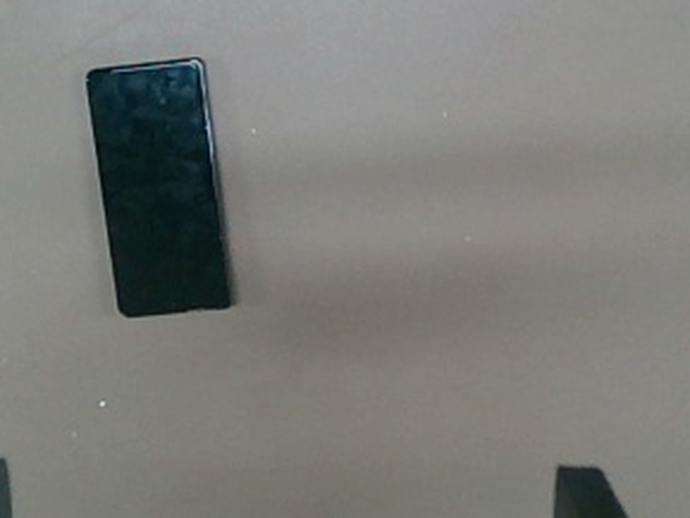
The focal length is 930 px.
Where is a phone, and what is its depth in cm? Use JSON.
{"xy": [151, 125], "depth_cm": 56.4}
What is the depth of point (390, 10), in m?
0.56
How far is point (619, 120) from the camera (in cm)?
57.2
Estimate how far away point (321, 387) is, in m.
0.60
